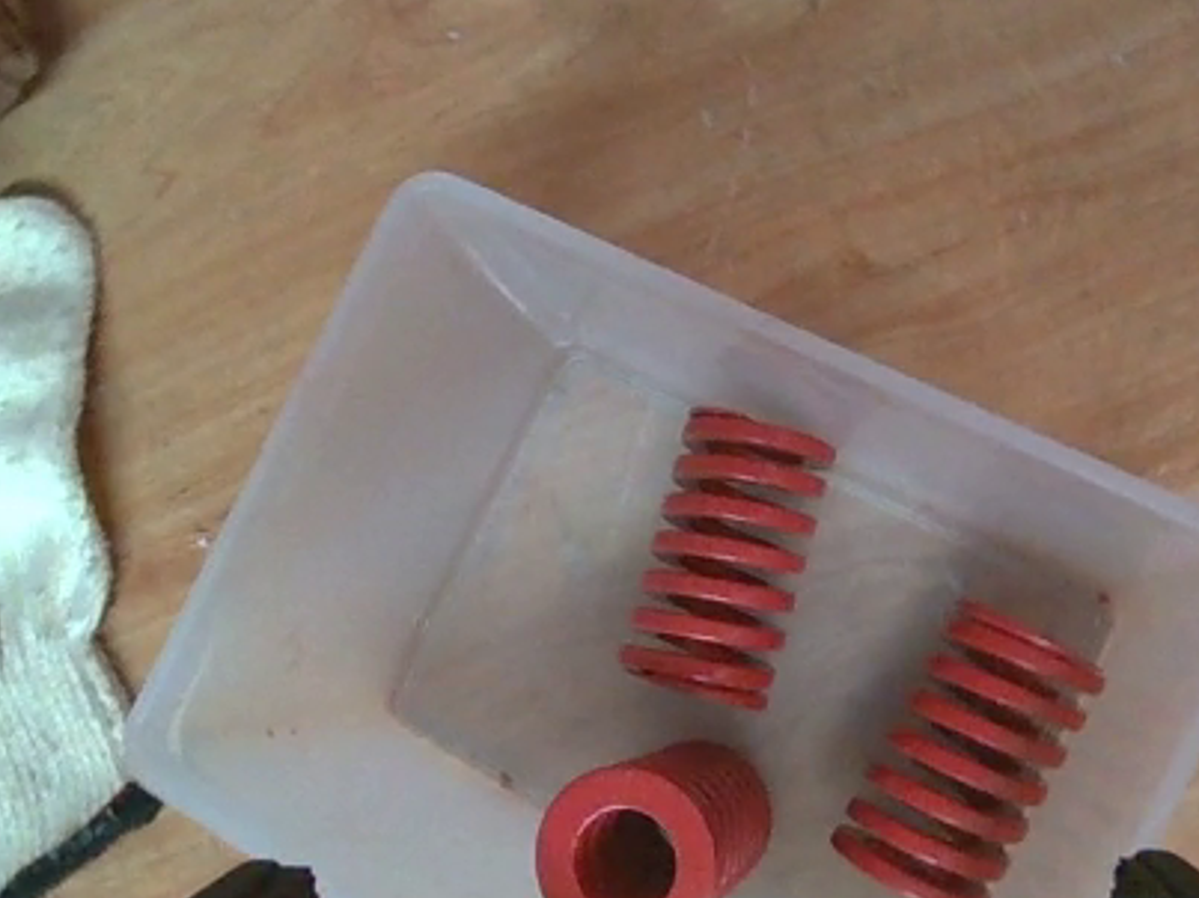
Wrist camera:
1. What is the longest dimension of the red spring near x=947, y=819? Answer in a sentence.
The estimated length of the red spring near x=947, y=819 is 5.0 centimeters.
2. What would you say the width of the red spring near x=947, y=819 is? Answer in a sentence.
The physical width of the red spring near x=947, y=819 comes out to 2.6 centimeters.
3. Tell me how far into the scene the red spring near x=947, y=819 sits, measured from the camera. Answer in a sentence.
The scene depth at the red spring near x=947, y=819 is 19.6 centimeters.
